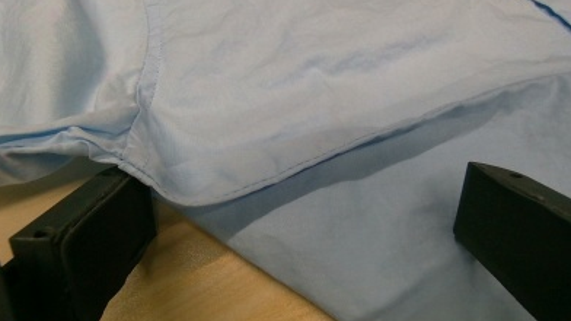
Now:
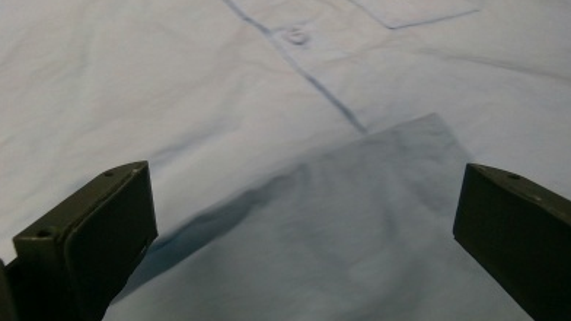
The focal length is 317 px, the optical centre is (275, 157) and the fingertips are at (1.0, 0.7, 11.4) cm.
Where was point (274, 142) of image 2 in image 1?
[510, 57]
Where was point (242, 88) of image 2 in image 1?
[469, 1]
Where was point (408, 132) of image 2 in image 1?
out of view
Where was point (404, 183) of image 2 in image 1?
out of view
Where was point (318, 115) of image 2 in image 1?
[552, 41]
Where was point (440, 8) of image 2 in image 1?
out of view
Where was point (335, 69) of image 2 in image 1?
out of view
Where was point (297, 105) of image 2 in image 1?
[528, 27]
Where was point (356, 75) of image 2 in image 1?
out of view
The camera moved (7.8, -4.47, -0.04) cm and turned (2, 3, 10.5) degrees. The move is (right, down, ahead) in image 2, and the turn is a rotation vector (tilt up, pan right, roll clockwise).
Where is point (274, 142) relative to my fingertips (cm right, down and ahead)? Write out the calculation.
In image 1: (510, 57)
Lens distortion: small
Corrected for the turn = (510, 57) rotated by (-2, -3, -10.5) degrees = (463, 35)
Parallax in x = 463 − 274 = 189 px
Pixels from centre = 463 − 275 = 188 px
Depth = (focal length × move right − pixels from centre × move ahead) / parallax = (317 × 7.8 − 188 × (-0.04)) / 189 = (2472.6 − (-7.52)) / 189 = 2480.12 / 189 = 13.1 cm
Right of the camera = (x − centre x) × depth / focal length = (274 − 275) × 13.1 / 317 = 0.0 cm
Down from the camera = (y − centre y) × depth / focal length = (142 − 157) × 13.1 / 317 = -0.6 cm
From the fingertips = (right, down, depth) − fingertips = (0.0, -0.6, 13.1) − (1.0, 0.7, 11.4) = (-1.0, -1.3, 1.7) cm
Between the fingers? no
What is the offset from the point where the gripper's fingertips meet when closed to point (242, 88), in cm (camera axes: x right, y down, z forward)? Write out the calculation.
In image 1: (469, 1)
Lens distortion: small
Corrected for the turn = (469, 1) rotated by (-2, -3, -10.5) degrees = (415, -11)
Parallax in x = 415 − 242 = 173 px
Pixels from centre = 415 − 275 = 140 px
Depth = (focal length × move right − pixels from centre × move ahead) / parallax = (317 × 7.8 − 140 × (-0.04)) / 173 = (2472.6 − (-5.6)) / 173 = 2478.2 / 173 = 14.3 cm
Right of the camera = (x − centre x) × depth / focal length = (242 − 275) × 14.3 / 317 = -1.5 cm
Down from the camera = (y − centre y) × depth / focal length = (88 − 157) × 14.3 / 317 = -3.1 cm
From the fingertips = (right, down, depth) − fingertips = (-1.5, -3.1, 14.3) − (1.0, 0.7, 11.4) = (-2.5, -3.8, 2.9) cm
Between the fingers? no
